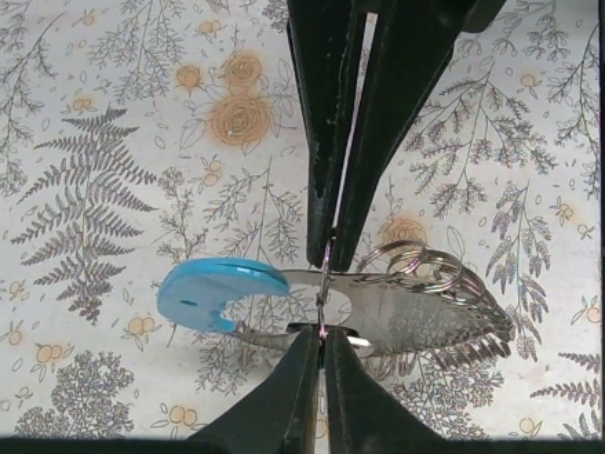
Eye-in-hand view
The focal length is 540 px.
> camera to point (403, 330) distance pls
17.0 cm
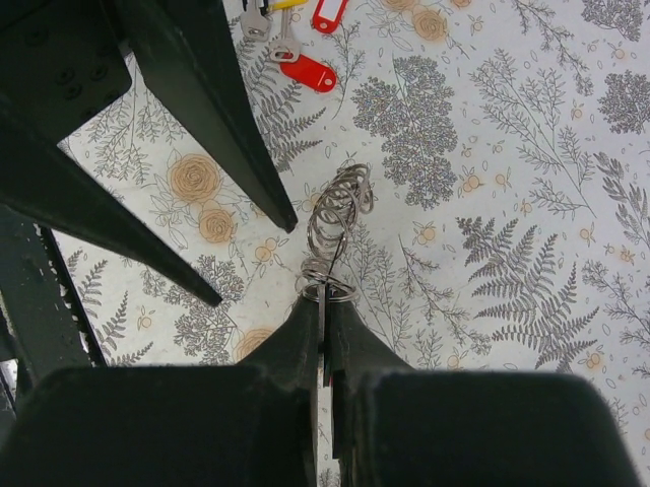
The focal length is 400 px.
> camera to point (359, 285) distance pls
31.7 cm
